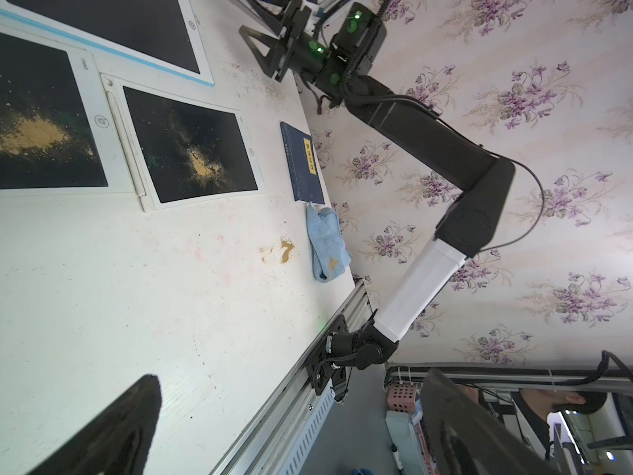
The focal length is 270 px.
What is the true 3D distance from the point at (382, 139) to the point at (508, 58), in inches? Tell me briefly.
Roughly 12.3 inches in a straight line.
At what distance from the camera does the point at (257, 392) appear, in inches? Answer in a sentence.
The depth is 15.5 inches.
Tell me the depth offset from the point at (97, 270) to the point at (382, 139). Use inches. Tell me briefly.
Around 21.6 inches, I think.
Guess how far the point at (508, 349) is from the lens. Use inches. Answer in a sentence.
The depth is 30.0 inches.
